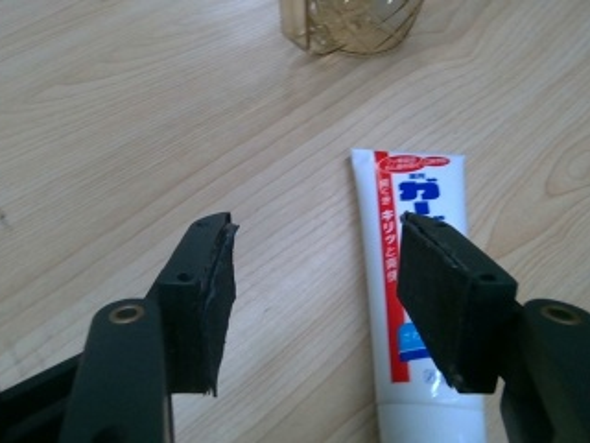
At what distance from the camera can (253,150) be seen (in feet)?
0.732

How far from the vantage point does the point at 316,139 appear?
22.8 centimetres

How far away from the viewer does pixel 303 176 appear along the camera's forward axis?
219 mm

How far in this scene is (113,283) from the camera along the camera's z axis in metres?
0.189

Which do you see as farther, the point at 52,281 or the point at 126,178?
the point at 126,178

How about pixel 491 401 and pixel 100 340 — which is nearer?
pixel 100 340

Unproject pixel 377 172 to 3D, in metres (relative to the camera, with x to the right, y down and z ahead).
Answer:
(0.040, -0.024, 0.202)

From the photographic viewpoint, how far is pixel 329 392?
17.7 centimetres

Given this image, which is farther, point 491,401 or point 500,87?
point 500,87

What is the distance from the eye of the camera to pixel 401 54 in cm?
25.7

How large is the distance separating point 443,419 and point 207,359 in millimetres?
117

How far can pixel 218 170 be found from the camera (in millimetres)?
217

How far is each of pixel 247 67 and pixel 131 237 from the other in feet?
0.413

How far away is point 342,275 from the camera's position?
19.8cm

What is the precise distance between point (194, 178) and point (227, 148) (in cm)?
2.6

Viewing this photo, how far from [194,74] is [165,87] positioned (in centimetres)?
2.0

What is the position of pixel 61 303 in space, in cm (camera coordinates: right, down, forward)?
(-11.2, 3.9, 18.4)

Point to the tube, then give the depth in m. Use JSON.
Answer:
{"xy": [384, 244], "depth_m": 0.183}
